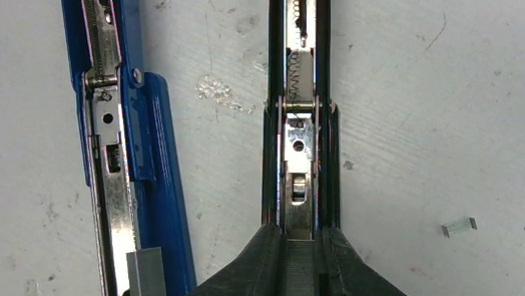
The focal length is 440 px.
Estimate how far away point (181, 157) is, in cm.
19.3
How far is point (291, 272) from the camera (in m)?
0.157
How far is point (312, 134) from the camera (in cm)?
16.3
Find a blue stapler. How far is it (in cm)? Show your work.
Pixel: (130, 164)
Edges: (79, 128), (170, 114)
Size in the image = sqrt((170 - 79)^2 + (128 - 114)^2) = 92 px
Physical size ≈ 3.7 cm
Depth = focal length * physical size / size in the image = 440 * 3.7 / 92 = 17.7 cm
